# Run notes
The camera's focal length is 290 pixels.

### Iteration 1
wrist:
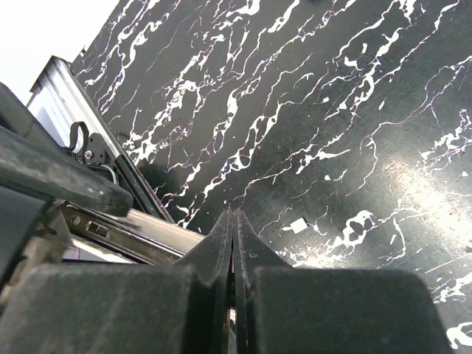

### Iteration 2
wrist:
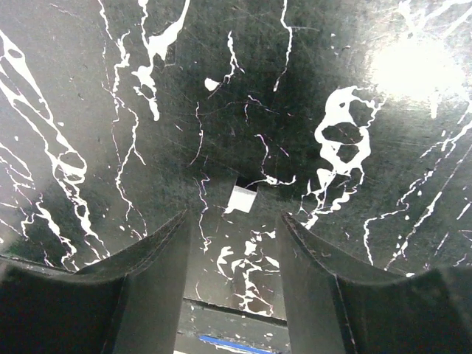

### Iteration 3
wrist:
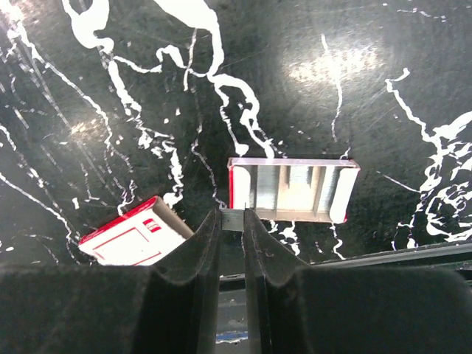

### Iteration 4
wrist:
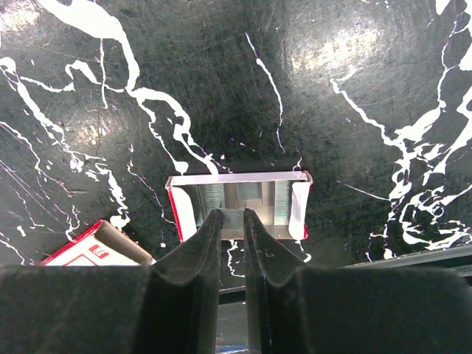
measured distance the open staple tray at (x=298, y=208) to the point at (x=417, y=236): 0.081 m.
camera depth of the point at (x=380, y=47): 0.111 m.
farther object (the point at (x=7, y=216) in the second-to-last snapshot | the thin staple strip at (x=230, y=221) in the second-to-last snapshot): The point at (x=7, y=216) in the second-to-last snapshot.
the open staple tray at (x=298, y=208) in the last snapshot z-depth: 0.144 m.
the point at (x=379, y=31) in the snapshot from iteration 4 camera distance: 0.108 m.
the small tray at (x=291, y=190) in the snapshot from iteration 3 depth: 0.172 m.
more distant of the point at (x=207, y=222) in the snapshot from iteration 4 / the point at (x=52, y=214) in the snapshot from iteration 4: The point at (x=52, y=214) in the snapshot from iteration 4.
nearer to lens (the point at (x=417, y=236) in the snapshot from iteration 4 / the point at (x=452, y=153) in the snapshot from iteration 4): The point at (x=452, y=153) in the snapshot from iteration 4.
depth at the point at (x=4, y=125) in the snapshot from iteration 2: 0.168 m.
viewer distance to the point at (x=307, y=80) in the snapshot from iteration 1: 0.346 m.
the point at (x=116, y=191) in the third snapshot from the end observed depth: 0.185 m.
